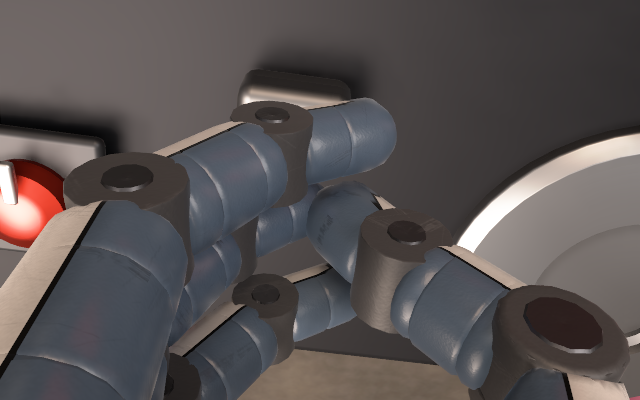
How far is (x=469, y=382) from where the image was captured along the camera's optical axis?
0.316ft

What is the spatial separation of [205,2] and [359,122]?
8.00 inches

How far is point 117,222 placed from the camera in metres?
0.068

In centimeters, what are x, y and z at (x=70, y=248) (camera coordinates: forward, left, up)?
(6.3, 2.9, -0.6)

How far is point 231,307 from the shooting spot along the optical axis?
123 millimetres

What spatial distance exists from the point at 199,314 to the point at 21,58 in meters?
0.262

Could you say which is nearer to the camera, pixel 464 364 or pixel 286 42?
pixel 464 364

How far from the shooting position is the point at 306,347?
16.37 inches

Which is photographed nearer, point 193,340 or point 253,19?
point 193,340

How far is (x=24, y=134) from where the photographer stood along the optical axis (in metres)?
0.300

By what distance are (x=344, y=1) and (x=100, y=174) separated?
226mm

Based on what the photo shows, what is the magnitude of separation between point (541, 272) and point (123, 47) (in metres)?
0.290

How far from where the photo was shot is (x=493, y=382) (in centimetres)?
9.2

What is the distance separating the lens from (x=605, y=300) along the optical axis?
38.1 centimetres

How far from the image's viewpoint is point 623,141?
30.4 cm

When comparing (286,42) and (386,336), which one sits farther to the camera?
(386,336)

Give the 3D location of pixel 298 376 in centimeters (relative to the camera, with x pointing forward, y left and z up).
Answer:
(155.8, 6.3, -51.4)

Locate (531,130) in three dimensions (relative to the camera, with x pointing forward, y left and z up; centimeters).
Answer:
(31.3, -12.4, 4.1)

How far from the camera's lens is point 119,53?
0.295 metres

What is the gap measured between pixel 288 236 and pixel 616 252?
1.026 feet

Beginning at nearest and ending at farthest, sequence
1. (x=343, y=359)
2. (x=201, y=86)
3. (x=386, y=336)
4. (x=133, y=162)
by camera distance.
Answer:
1. (x=133, y=162)
2. (x=201, y=86)
3. (x=386, y=336)
4. (x=343, y=359)

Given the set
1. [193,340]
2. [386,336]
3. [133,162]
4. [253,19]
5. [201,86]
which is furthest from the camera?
[386,336]
